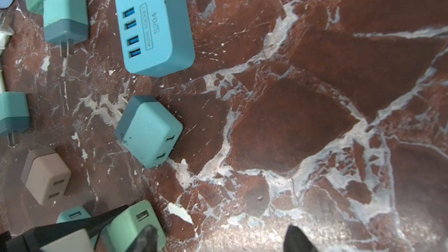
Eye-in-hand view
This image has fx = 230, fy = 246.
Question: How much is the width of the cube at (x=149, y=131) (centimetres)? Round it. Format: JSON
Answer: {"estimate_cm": 5}

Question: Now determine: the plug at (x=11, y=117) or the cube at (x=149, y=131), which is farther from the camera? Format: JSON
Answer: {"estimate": "plug"}

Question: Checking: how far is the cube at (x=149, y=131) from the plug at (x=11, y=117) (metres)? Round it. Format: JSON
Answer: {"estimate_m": 0.23}

